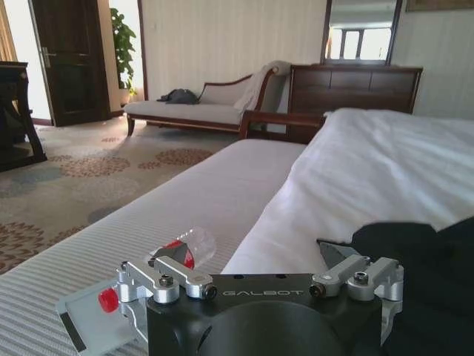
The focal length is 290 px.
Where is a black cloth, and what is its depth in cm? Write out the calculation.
Location: (178, 96)
Endpoints: (164, 95), (196, 96)
Apparent size = √((196 - 164)² + (96 - 95)²) = 32 px
Actual size ≈ 43.2 cm
Distance = focal length × actual size / apparent size = 290 × 43.2 / 32 = 391.5 cm
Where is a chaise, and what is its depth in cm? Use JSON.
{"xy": [262, 85], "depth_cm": 281.9}
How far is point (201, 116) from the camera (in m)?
3.174
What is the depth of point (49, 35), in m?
3.669
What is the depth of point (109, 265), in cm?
55.3
